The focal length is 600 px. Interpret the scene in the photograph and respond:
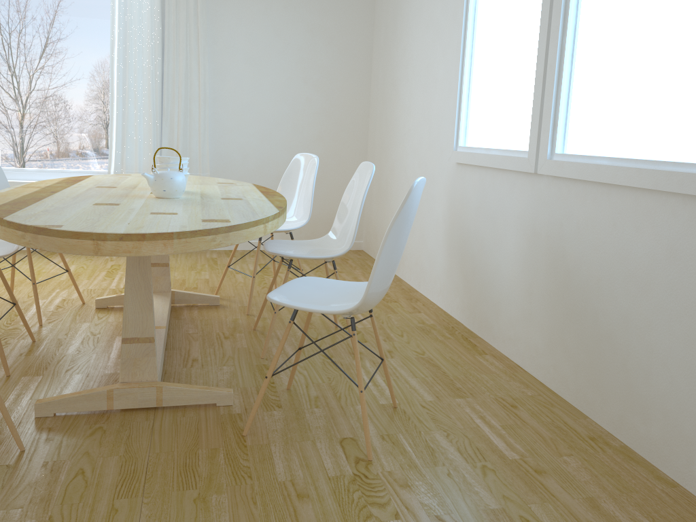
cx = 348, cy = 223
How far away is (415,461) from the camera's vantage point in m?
1.93

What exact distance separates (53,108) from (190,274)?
5.98ft

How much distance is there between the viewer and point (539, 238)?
2651 mm

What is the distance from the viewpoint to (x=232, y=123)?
4998mm

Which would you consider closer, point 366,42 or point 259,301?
point 259,301

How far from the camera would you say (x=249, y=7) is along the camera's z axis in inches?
192

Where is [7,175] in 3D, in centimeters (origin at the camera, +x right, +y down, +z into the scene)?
(-266, -38, 470)

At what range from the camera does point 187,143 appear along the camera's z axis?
4.86 meters

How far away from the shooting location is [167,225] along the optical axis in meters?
1.83

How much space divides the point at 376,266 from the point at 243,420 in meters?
0.79

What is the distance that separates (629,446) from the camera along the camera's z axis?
209 centimetres

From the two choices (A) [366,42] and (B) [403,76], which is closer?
(B) [403,76]

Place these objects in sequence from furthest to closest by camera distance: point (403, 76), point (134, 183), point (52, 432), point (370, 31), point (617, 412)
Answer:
point (370, 31), point (403, 76), point (134, 183), point (617, 412), point (52, 432)

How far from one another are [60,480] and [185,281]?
2.35 meters

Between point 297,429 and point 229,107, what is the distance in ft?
11.2

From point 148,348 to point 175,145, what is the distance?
2.92m

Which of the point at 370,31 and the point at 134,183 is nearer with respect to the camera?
the point at 134,183

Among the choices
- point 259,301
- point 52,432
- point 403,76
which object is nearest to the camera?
point 52,432

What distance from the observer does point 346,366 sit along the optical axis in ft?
8.83

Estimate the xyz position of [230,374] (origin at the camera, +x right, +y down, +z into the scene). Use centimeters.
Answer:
(-50, 64, 255)

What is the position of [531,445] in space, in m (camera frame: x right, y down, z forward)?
(0.63, 0.77, 2.07)

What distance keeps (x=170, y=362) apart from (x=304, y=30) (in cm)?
328

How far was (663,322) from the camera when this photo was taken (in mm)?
1944
